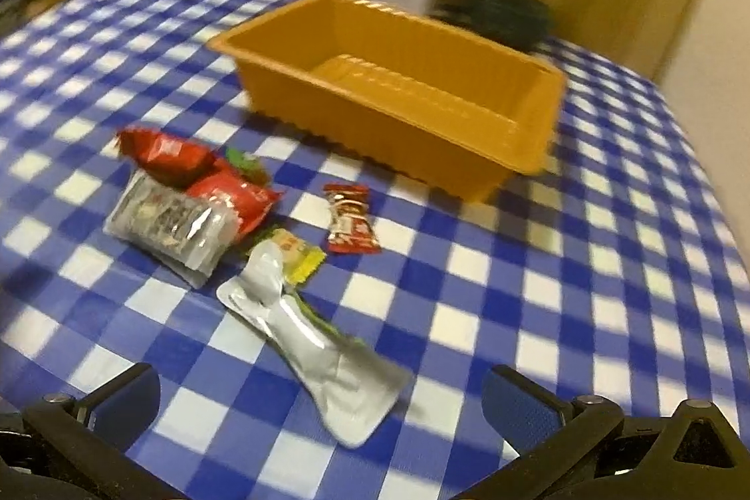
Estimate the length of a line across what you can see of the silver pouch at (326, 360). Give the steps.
True size: about 10.6 cm
Edges: (239, 273), (384, 419)
Size in the image = sqrt((384 - 239)^2 + (419 - 273)^2) = 206 px
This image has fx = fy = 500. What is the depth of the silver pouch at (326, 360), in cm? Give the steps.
Distance = focal length * true size / size in the image = 500 * 10.6 / 206 = 25.7 cm
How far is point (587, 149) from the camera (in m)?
0.450
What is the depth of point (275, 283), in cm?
25.7
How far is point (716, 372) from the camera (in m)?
0.269
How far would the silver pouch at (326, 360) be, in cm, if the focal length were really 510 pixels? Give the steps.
Distance = focal length * true size / size in the image = 510 * 10.6 / 206 = 26.2 cm
